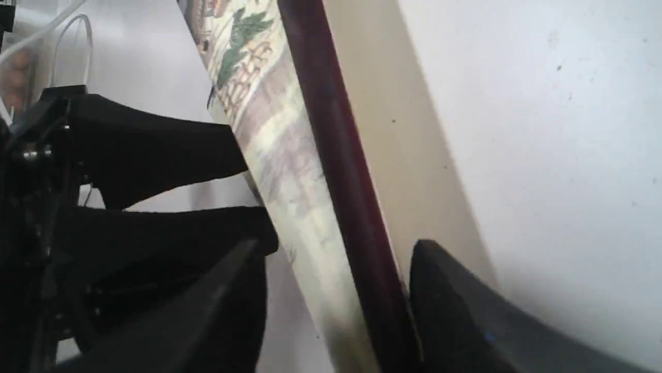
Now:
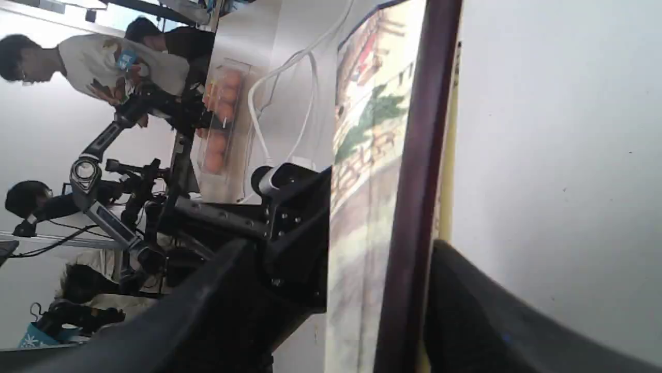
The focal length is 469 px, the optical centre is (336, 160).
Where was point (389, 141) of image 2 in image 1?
moved
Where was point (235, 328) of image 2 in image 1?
on the gripper
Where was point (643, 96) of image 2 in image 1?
[405, 37]
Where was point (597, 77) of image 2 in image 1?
[355, 17]
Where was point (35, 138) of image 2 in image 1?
out of view
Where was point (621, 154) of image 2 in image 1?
[383, 124]
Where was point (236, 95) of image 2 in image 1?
[27, 78]
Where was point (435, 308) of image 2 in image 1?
on the gripper
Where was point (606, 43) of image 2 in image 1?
out of view
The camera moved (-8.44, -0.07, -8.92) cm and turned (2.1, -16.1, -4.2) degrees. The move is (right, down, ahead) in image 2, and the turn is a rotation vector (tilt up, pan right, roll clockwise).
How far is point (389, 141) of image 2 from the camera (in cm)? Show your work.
In image 1: it moved, so can't triangulate
Depth ≈ 10.2 cm
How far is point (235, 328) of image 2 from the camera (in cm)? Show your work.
In image 1: it moves with the camera, so can't triangulate
Depth ≈ 10.0 cm
